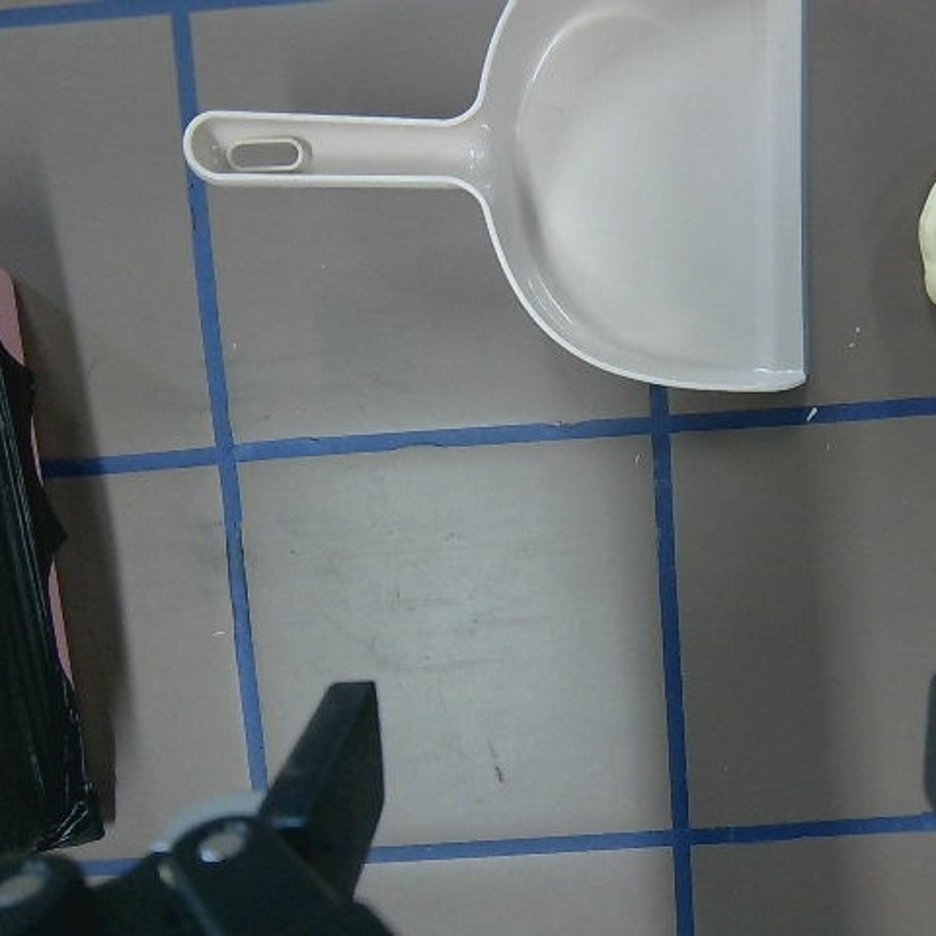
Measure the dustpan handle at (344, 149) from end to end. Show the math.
True span ≈ 13.0 cm
Opposite edges: (184, 148), (484, 151)
Span in pixels = sqrt((484 - 184)^2 + (151 - 148)^2) = 300 px
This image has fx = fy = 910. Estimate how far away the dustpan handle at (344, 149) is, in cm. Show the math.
Distance from the camera = focal length * true span / span in pixels = 910 * 13.0 / 300 = 39.4 cm
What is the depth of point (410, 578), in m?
0.503
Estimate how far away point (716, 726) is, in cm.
51.1
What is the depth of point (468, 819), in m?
0.519
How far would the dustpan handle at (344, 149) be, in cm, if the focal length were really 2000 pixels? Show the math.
Distance from the camera = focal length * true span / span in pixels = 2000 * 13.0 / 300 = 86.7 cm
